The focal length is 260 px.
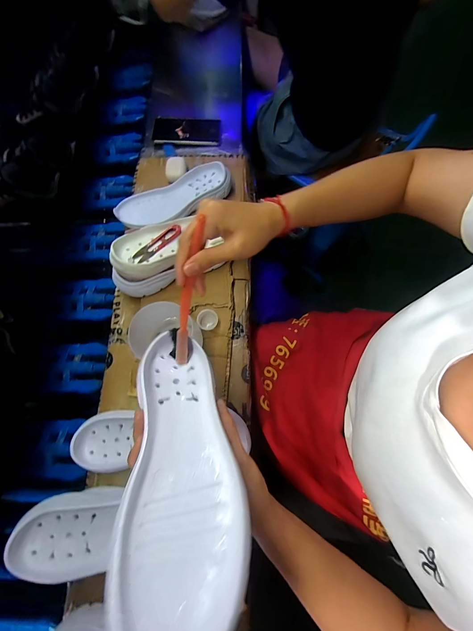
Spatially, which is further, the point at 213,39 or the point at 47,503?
the point at 213,39

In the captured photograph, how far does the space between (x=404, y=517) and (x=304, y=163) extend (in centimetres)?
88.0

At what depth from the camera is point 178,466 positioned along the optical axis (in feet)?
0.76

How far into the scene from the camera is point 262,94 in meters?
0.86

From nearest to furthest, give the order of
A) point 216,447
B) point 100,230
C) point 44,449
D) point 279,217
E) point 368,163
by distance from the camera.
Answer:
point 216,447 < point 279,217 < point 368,163 < point 44,449 < point 100,230

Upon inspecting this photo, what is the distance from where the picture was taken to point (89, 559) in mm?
318

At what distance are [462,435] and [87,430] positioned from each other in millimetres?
452

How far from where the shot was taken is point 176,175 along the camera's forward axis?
0.57 m

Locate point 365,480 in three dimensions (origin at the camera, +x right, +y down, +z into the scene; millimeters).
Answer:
(118, 151, 241)

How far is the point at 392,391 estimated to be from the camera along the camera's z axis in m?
0.25

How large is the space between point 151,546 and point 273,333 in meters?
0.39

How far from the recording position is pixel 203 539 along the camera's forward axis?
0.635ft

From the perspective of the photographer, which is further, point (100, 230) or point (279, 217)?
point (100, 230)

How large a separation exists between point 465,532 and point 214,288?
40.5cm

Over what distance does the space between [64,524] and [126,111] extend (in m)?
0.93

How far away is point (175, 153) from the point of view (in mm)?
624

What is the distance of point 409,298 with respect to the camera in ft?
3.87

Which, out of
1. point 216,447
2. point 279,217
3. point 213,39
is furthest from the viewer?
point 213,39

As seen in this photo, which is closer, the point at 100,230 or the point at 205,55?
the point at 100,230

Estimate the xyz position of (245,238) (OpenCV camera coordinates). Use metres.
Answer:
(0.009, -0.076, 0.261)

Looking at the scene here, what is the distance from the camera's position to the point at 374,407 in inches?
10.25

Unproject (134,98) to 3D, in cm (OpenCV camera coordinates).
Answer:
(-28.4, -60.7, 73.9)

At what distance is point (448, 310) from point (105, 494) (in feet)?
1.48
